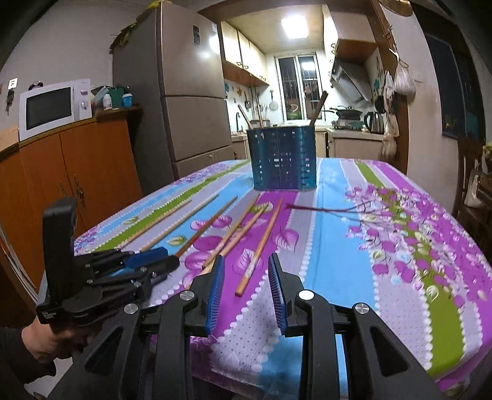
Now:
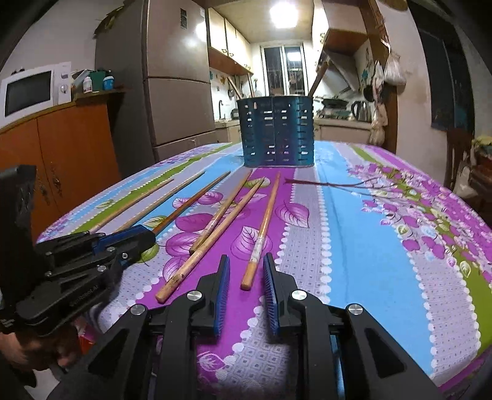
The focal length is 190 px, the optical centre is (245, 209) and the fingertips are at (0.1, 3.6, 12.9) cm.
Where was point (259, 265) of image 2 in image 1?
[250, 280]
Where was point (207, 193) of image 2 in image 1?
[220, 217]
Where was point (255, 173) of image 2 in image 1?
[262, 197]
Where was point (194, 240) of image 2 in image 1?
[206, 258]
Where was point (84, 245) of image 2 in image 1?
[116, 260]
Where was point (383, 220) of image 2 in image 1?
[362, 245]
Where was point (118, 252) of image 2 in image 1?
[149, 272]
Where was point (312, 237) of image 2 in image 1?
[295, 259]
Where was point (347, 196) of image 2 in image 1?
[336, 221]
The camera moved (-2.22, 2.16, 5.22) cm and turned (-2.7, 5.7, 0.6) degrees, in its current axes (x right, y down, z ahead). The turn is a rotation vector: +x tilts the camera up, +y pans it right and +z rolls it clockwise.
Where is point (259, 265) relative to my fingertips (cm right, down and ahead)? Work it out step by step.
Same point in image 1: (250, 280)
Lens distortion: small
With the camera's turn undone = (250, 280) rotated by (2.7, -5.7, -0.6) degrees = (232, 270)
Shift in x = 232 - 259 = -27 px
Pixels from centre = 232 - 245 = -13 px
Depth = (focal length · move right - pixels from centre · move ahead) / shift = (190 · (-2.22) - (-13) · 5.22) / (-27) = (-421.8 - (-67.86)) / (-27) = -353.94 / (-27) = 13.1 cm
Right of the camera ≈ 1.1 cm
Down from the camera ≈ 4.0 cm
From the fingertips = (right, down, depth) - fingertips = (1.1, 4.0, 13.1) - (0.1, 3.6, 12.9) = (1.0, 0.4, 0.2) cm
Between the fingers? yes
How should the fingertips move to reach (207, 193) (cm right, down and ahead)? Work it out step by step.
Same point in image 1: (220, 217)
Lens distortion: too large to triangulate
Depth ≈ 27.4 cm
Right of the camera = (x - centre x) · depth / focal length = (207 - 245) · 27.4 / 190 = -5.5 cm
Down from the camera = (y - centre y) · depth / focal length = (193 - 209) · 27.4 / 190 = -2.3 cm
From the fingertips = (right, down, depth) - fingertips = (-5.5, -2.3, 27.4) - (0.1, 3.6, 12.9) = (-5.6, -5.9, 14.5) cm
Between the fingers? no
